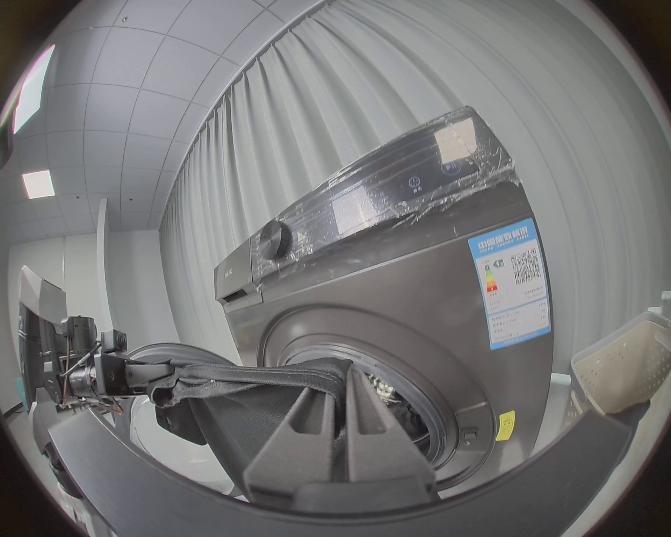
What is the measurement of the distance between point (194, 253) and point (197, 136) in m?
1.495

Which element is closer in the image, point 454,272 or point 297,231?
point 454,272

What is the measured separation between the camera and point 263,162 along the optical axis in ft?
3.312

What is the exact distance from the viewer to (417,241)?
163 mm

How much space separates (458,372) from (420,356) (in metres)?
0.047

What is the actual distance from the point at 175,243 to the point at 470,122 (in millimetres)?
3180

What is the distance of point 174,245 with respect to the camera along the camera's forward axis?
2158 millimetres

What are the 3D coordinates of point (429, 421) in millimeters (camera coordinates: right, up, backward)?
(123, -199, -176)

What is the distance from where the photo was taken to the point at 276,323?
0.306 metres

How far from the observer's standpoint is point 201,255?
1530mm

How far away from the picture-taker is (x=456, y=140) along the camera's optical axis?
0.418ft

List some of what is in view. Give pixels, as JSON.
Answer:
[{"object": "laundry basket", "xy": [618, 367]}]

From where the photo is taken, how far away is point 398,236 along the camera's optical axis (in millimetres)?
171

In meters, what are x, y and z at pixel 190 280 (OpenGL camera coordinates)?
(-1.692, -0.139, -1.779)

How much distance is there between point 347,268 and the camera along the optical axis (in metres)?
0.206

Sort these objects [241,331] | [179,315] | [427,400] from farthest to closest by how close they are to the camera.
[179,315] > [241,331] > [427,400]

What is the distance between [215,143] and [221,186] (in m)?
0.597

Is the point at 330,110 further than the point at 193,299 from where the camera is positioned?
No
